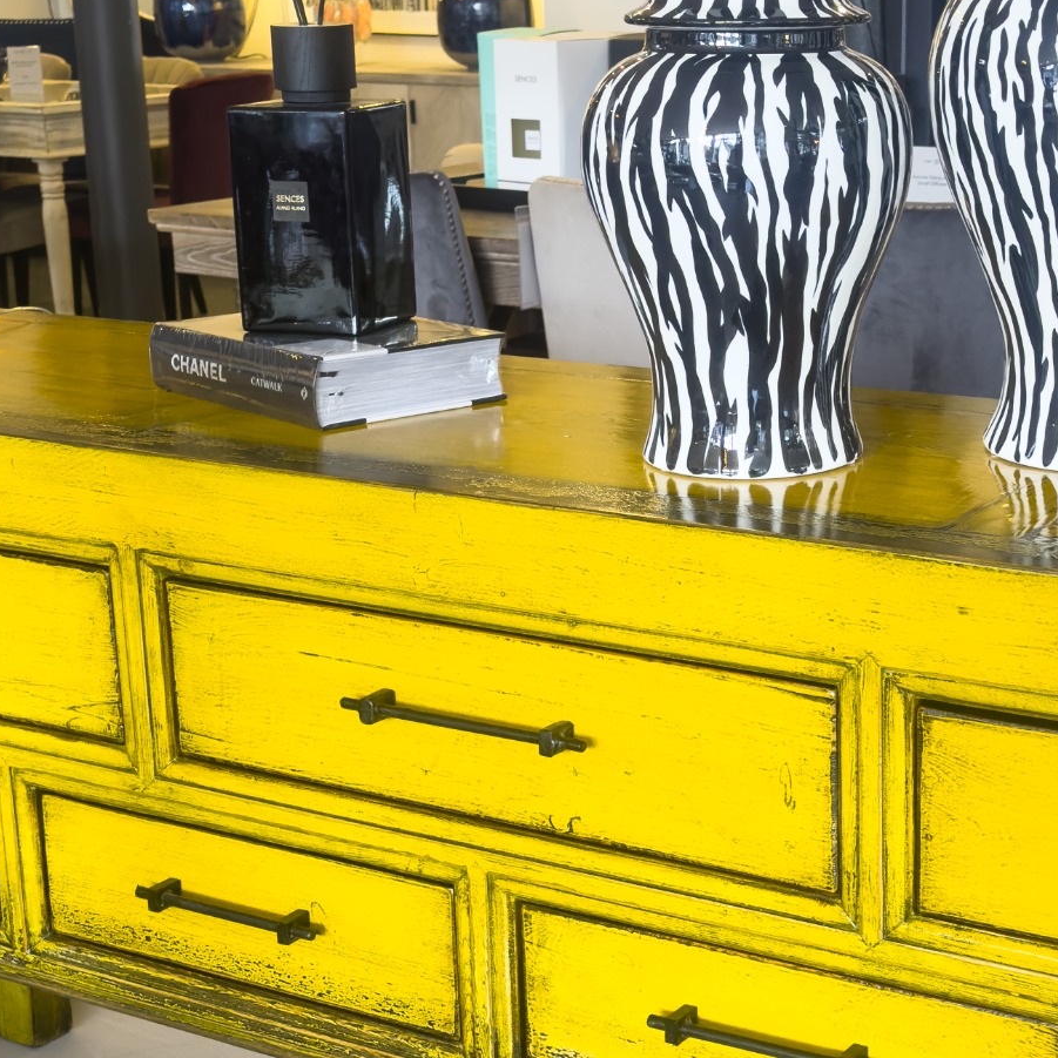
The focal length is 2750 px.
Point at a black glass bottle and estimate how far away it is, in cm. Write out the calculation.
Pixel: (321, 196)
Opposite edges: (310, 27), (332, 334)
Span in the image = sqrt((332 - 310)^2 + (334 - 27)^2) = 308 px
True span ≈ 26.8 cm
Distance from the camera = focal length * true span / span in the image = 2750 * 26.8 / 308 = 239.3 cm
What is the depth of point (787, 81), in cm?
208.7
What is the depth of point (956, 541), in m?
2.007
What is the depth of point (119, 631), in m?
2.360
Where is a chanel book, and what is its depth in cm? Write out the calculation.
Pixel: (328, 370)
Opposite edges: (150, 365), (500, 376)
Span in the image = sqrt((500 - 150)^2 + (376 - 365)^2) = 350 px
True span ≈ 30.4 cm
Distance from the camera = focal length * true span / span in the image = 2750 * 30.4 / 350 = 238.9 cm
